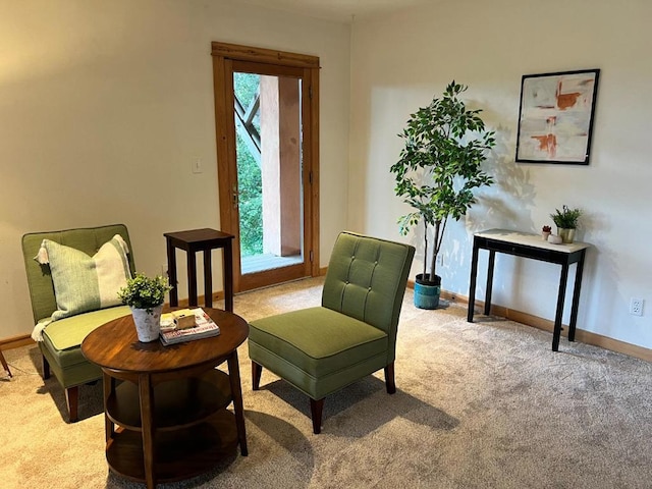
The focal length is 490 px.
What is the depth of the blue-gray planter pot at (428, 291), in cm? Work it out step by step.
Opposite edges: (426, 273), (426, 310)
Physical size ≈ 31.1 cm
Size in pixels = 310 - 273 = 37 px
Distance = focal length * physical size / size in pixels = 490 * 31.1 / 37 = 411.9 cm
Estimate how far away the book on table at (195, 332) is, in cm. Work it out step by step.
Opposite edges: (160, 339), (218, 327)
Physical size ≈ 26.5 cm
Size in pixels = sqrt((218 - 160)^2 + (339 - 327)^2) = 59 px
Distance = focal length * physical size / size in pixels = 490 * 26.5 / 59 = 220.1 cm
